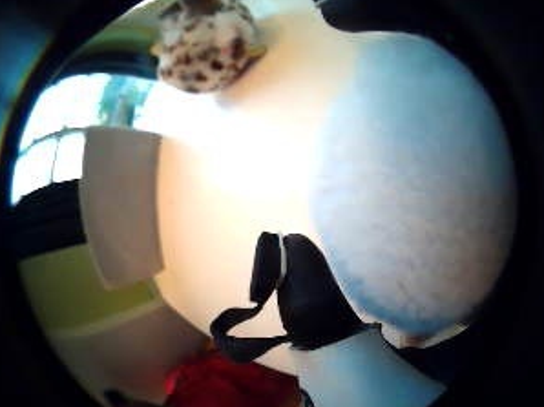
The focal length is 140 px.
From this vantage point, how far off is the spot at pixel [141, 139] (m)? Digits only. 0.164
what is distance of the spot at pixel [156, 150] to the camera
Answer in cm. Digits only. 19.3
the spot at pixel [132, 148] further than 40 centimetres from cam no
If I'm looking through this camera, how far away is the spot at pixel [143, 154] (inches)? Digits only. 6.9
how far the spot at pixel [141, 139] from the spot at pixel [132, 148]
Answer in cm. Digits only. 2.3
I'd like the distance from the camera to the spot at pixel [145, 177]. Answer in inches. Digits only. 7.5
